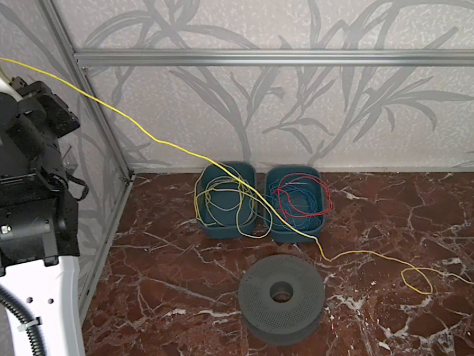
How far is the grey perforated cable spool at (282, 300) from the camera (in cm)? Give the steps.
True span ≈ 19.1 cm
Edges: (239, 300), (324, 300)
Span in pixels = 324 − 239 = 85 px
Focal length ≈ 390 px
Depth = focal length × true span / span in pixels = 390 × 19.1 / 85 = 87.6 cm
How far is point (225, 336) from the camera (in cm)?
90.0
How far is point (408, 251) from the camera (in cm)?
105.5
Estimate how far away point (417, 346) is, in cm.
88.9
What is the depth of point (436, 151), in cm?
125.0
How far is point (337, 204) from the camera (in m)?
1.160
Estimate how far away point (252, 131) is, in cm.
117.4
